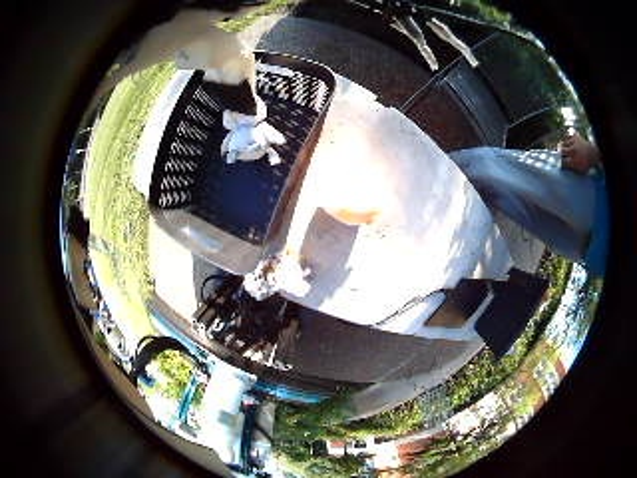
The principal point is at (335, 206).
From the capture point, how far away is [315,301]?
1.346 feet

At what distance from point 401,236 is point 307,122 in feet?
1.177

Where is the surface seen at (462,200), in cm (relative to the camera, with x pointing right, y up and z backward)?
(40.5, 6.4, -37.9)

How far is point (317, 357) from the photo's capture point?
44.98 inches

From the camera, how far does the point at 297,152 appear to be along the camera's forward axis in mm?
307

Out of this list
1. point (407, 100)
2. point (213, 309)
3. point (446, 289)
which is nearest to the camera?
point (213, 309)

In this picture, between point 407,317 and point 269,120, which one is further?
point 407,317

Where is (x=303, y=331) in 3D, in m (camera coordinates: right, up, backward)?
(-0.253, -0.913, -1.051)

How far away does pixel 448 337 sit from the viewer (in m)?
0.556

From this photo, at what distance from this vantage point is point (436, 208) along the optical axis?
1.222 ft

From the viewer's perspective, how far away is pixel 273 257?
314 millimetres

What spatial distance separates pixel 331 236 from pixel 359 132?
0.255m

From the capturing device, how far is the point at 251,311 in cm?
46.6

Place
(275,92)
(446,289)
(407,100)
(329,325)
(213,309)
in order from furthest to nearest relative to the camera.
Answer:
1. (329,325)
2. (407,100)
3. (446,289)
4. (213,309)
5. (275,92)

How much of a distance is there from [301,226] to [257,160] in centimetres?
18.3

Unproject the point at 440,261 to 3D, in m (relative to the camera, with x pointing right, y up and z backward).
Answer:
(0.342, -0.133, -0.410)

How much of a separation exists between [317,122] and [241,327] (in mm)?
643

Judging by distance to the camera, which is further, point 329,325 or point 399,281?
point 329,325

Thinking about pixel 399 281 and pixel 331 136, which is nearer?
pixel 331 136

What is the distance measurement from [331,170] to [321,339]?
4.483ft

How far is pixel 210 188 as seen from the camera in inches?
11.88

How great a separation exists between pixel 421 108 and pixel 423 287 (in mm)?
1059

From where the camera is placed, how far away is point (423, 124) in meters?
0.786
